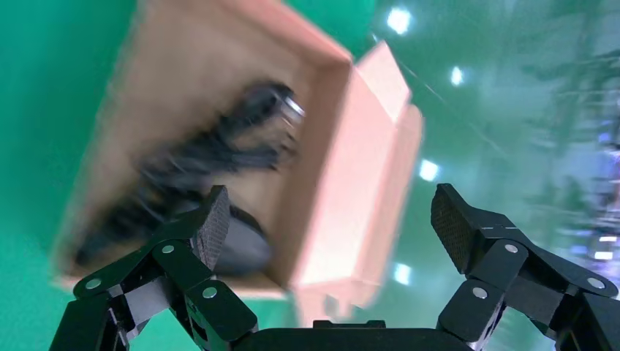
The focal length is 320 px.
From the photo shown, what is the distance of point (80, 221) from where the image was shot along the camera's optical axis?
0.725ft

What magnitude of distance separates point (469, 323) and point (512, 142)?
2.520 ft

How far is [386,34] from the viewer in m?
0.403

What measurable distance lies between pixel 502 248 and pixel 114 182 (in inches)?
9.58

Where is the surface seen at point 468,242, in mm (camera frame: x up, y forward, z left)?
(-23, 114, -56)

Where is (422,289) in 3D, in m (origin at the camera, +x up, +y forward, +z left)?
(-0.182, 0.524, -0.183)

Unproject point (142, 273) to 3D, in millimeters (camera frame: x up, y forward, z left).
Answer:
(-29, 96, 51)

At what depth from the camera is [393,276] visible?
46.2cm

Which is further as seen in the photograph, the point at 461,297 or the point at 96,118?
the point at 96,118

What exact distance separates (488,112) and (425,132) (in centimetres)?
22.7

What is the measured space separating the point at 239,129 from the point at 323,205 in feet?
0.381

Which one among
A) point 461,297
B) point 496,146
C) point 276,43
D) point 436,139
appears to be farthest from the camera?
point 496,146

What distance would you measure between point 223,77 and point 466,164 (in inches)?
18.82

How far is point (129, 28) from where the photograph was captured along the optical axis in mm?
227

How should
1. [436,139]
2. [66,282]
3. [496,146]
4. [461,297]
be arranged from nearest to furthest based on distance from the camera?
1. [461,297]
2. [66,282]
3. [436,139]
4. [496,146]

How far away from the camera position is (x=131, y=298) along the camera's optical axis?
90mm

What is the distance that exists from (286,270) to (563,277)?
0.852ft

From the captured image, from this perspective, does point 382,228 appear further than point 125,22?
Yes

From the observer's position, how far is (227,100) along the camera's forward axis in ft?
0.916

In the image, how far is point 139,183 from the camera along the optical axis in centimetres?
24.1

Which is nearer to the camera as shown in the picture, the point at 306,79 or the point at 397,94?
the point at 306,79

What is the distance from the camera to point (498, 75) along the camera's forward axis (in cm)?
62.9

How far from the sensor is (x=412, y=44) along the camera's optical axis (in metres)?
0.442
